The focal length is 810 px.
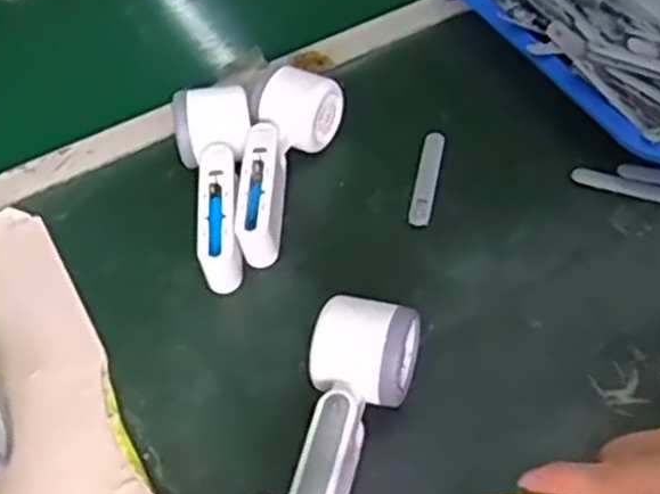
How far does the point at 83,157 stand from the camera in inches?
25.50

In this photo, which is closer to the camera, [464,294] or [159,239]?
[464,294]

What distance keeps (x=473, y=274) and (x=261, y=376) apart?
0.156 metres

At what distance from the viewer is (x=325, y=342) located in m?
0.473

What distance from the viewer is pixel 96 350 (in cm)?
53.7

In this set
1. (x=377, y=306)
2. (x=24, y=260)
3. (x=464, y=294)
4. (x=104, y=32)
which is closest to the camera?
(x=377, y=306)

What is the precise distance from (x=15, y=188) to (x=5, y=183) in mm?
10

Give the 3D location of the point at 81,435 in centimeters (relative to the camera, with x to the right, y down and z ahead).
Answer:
(-14.7, 11.2, 49.7)

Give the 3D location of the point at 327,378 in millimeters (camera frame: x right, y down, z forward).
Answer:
(-1, 76, 470)

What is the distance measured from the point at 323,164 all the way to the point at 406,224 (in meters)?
0.087

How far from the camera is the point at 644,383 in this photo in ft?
1.576

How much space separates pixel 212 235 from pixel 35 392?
0.477 ft

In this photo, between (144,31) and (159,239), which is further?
(144,31)

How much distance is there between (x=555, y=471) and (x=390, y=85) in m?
0.374

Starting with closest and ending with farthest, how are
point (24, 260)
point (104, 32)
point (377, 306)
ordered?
point (377, 306), point (24, 260), point (104, 32)

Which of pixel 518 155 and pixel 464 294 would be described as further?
pixel 518 155

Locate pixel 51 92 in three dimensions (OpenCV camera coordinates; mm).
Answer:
(-329, -184, 983)

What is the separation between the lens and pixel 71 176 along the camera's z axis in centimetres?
63.9

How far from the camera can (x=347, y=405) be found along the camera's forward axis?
442 millimetres

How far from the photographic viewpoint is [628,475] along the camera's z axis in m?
0.348

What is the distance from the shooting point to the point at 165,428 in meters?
0.500

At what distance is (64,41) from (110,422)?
61.7 centimetres

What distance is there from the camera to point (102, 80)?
3.308 ft
